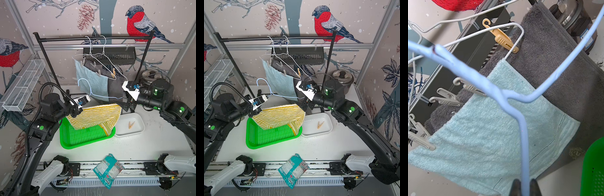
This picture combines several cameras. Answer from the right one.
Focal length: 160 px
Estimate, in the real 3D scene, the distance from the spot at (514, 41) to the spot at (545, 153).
About 261mm
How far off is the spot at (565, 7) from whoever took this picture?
About 629mm
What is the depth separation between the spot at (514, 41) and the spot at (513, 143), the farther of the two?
About 78mm
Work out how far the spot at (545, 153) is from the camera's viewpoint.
About 399mm
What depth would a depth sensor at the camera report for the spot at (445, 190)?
About 598mm
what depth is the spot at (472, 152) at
About 358mm
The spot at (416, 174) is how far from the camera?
About 553mm
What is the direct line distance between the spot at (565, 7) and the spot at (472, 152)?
About 613mm
